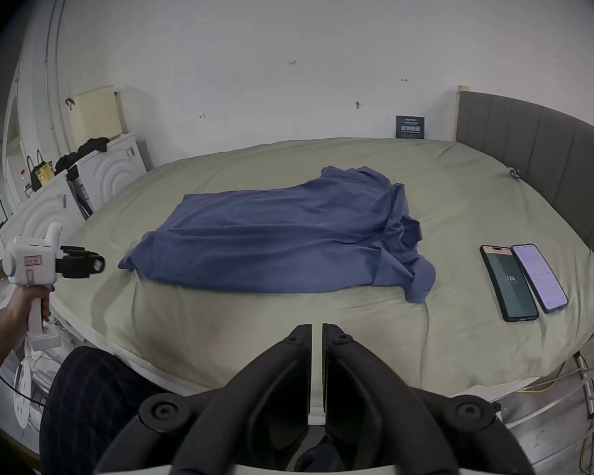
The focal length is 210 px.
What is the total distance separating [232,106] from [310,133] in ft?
1.73

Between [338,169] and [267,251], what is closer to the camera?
[267,251]

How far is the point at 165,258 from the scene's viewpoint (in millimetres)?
397

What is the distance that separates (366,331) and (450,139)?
1.32 m

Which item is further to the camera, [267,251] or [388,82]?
[388,82]

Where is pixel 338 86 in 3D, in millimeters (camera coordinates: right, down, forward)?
(211, -833, 950)

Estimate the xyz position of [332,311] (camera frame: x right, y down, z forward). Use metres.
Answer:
(0.046, 0.099, 0.268)

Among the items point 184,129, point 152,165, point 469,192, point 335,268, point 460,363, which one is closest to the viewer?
point 460,363

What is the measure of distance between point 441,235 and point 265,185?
482mm

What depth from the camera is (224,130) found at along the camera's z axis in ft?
3.99

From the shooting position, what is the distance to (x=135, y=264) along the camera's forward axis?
1.270 feet

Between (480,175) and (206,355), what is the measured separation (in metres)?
0.81

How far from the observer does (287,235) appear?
0.38m

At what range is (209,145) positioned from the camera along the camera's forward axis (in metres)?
1.30

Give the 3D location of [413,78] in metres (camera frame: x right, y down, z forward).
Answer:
(0.614, -0.883, 0.818)

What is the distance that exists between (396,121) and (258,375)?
1.31m

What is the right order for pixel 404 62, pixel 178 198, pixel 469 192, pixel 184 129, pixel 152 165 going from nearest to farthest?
pixel 469 192 < pixel 178 198 < pixel 404 62 < pixel 184 129 < pixel 152 165

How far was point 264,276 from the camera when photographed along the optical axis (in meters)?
0.32

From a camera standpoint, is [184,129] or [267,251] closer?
[267,251]

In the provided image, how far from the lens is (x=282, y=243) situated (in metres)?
0.37

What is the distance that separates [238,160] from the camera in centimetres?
90.5

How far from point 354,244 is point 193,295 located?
0.924ft

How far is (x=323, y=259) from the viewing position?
32.1 centimetres
